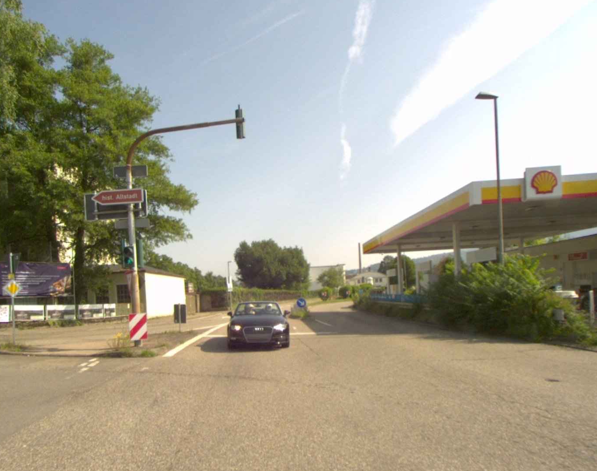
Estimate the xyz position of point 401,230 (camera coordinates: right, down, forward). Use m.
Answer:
(5.79, -0.11, 24.51)

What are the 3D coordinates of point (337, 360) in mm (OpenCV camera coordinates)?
(932, 3177, 9837)

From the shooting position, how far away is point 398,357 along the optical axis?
10.3 m

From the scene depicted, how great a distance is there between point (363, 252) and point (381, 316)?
8746 mm

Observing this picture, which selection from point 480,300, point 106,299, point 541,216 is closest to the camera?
point 480,300

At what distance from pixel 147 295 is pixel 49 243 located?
7012mm

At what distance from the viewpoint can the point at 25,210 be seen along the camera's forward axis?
17.0m

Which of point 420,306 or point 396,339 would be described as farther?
point 420,306

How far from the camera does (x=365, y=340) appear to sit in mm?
14034

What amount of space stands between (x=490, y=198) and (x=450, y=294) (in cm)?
375

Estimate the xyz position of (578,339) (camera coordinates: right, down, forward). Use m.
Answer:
(6.98, 2.72, 10.81)

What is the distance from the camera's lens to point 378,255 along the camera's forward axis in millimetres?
34598

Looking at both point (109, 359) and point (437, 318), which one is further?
point (437, 318)

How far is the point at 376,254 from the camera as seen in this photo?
34621 mm

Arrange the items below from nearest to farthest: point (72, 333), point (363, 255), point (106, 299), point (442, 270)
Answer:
point (72, 333) < point (106, 299) < point (363, 255) < point (442, 270)

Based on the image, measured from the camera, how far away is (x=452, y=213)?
701 inches

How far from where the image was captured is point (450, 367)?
29.2ft

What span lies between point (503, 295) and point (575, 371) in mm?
5092

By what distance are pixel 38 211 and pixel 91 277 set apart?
550cm

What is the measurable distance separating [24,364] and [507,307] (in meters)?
14.0

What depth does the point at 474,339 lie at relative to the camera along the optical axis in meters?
14.0

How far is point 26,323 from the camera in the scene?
16.7m

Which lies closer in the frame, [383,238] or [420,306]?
[420,306]
